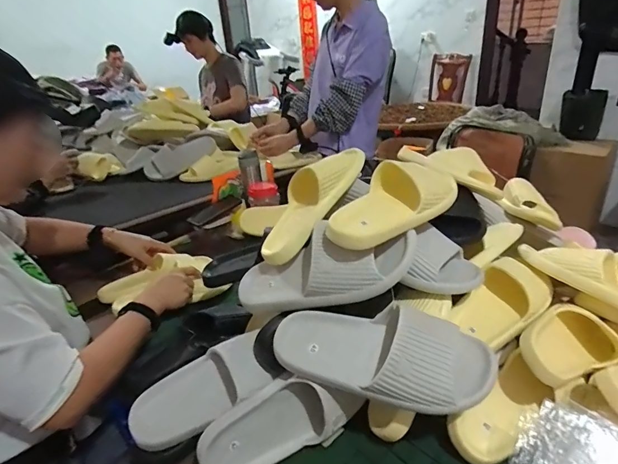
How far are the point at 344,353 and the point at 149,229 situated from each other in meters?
0.794

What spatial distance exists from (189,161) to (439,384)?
1183 millimetres

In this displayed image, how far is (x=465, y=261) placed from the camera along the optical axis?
60.2 centimetres

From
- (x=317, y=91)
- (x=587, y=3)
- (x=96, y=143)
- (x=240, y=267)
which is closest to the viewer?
(x=240, y=267)

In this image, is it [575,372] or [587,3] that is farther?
[587,3]

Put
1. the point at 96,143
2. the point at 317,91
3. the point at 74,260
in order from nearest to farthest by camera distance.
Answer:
the point at 74,260 → the point at 317,91 → the point at 96,143

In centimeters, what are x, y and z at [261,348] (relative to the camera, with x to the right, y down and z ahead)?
(-6.5, 16.4, 56.0)

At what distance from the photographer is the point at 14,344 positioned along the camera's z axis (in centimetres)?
55.2

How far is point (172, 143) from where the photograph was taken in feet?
4.462

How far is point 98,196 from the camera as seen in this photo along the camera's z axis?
127.0 cm

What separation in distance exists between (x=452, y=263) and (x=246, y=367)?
1.131 ft

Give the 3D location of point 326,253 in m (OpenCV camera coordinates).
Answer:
(0.026, 0.030, 0.536)

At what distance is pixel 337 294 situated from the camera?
533mm

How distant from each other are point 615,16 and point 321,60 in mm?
1442

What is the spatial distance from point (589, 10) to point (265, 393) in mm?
2201

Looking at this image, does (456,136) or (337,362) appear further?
(456,136)

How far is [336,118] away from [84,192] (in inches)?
32.86

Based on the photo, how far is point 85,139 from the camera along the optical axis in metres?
1.516

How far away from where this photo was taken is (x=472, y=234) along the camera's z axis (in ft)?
2.063

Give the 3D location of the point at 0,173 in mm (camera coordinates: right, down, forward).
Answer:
(-550, -105, 737)

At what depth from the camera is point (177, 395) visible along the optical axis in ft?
1.876

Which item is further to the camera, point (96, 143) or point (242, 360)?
point (96, 143)

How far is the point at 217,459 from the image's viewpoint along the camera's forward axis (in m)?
0.497
